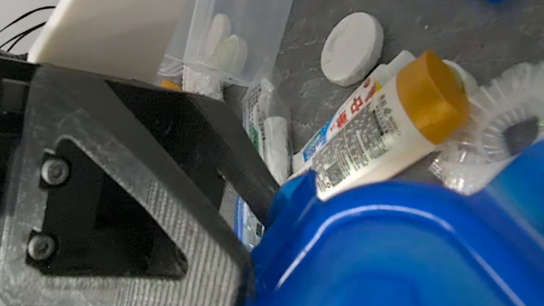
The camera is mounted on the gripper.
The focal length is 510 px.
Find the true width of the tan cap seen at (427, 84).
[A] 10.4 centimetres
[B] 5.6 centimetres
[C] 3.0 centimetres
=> [C]
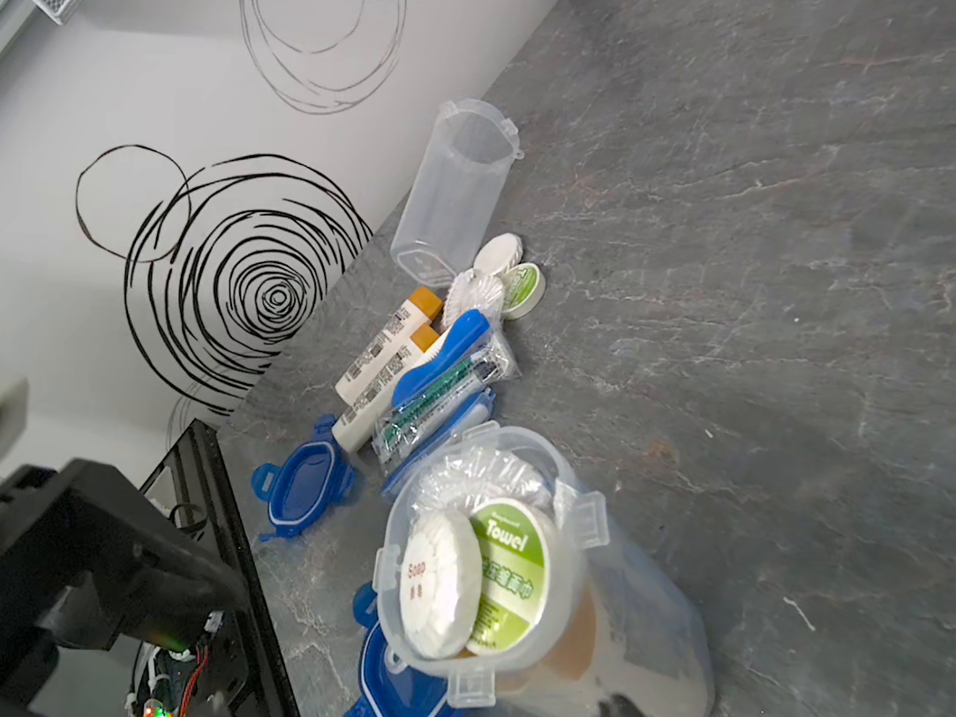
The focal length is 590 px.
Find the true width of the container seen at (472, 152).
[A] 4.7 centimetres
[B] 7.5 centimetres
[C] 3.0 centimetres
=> [B]
